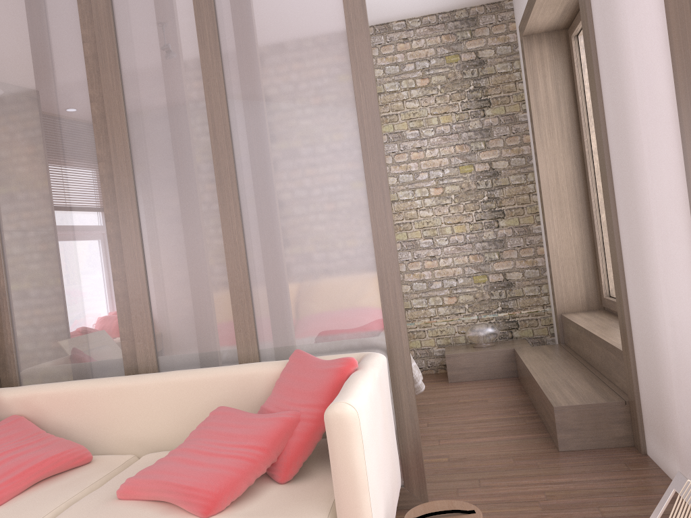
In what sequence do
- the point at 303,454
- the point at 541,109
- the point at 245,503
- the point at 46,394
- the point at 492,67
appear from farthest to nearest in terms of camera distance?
1. the point at 492,67
2. the point at 541,109
3. the point at 46,394
4. the point at 303,454
5. the point at 245,503

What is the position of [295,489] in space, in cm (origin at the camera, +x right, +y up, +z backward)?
(-16, -75, -194)

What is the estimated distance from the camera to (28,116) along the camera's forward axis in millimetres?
3064

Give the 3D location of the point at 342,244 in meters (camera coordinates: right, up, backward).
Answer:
(-0.01, 0.07, -2.72)

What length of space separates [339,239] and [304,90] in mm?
699

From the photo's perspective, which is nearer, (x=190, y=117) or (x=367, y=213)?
(x=367, y=213)

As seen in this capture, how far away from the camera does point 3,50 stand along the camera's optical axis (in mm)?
3078

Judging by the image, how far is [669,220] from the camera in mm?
2424

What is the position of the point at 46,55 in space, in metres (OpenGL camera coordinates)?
(-1.52, 1.03, -3.04)

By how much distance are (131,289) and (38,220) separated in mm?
645

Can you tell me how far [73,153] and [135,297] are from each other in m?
0.81

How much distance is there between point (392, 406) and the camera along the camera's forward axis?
8.87 feet

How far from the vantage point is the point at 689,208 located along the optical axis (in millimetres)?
2318

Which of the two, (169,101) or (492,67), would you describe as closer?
(169,101)

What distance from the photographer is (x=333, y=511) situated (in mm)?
1780

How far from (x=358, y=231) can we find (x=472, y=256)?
2.91 metres

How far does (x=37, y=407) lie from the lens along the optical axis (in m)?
2.70

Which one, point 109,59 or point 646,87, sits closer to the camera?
point 646,87

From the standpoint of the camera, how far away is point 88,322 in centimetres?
304

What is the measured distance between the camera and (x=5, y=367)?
3.11m

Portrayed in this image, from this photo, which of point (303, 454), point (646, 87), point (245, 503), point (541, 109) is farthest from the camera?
point (541, 109)

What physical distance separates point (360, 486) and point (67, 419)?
164 centimetres

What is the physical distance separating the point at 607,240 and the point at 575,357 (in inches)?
36.0
